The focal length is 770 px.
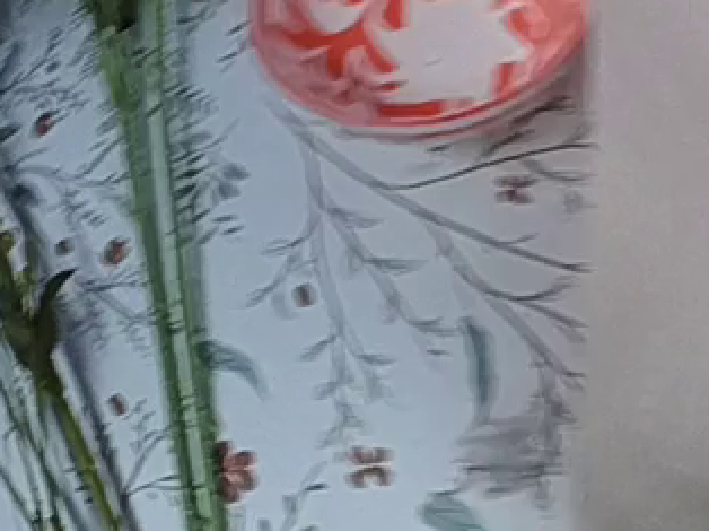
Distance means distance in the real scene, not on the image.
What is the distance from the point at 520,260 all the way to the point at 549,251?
0.033 feet

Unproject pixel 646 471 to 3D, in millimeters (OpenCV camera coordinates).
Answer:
(77, 54, 189)

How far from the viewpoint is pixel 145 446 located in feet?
0.83

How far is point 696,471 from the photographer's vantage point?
18.9cm

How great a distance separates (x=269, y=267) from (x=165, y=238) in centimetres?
4.4

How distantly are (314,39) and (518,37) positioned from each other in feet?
0.23

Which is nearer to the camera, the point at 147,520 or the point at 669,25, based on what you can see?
the point at 669,25

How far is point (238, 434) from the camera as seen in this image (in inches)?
9.76

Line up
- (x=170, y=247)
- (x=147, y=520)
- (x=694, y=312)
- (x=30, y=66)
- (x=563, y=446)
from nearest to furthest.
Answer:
(x=694, y=312) → (x=563, y=446) → (x=147, y=520) → (x=170, y=247) → (x=30, y=66)

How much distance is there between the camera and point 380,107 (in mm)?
261

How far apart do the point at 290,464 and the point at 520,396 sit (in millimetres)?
76

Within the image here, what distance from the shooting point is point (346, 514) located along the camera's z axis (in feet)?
0.76

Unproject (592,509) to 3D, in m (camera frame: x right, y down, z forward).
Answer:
(0.062, 0.064, 0.188)

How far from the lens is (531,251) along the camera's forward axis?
0.25m

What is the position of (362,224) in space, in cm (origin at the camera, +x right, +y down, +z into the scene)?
(0.3, -1.4, 26.5)

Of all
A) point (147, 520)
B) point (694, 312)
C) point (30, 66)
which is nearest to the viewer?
point (694, 312)

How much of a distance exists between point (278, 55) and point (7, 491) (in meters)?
0.19

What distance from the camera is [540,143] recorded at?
0.850 ft

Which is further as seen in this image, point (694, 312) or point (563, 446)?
point (563, 446)

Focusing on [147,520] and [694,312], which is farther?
[147,520]

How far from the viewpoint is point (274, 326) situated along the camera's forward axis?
0.26 meters

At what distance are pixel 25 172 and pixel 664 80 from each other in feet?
0.84

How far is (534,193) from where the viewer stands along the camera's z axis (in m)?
0.25
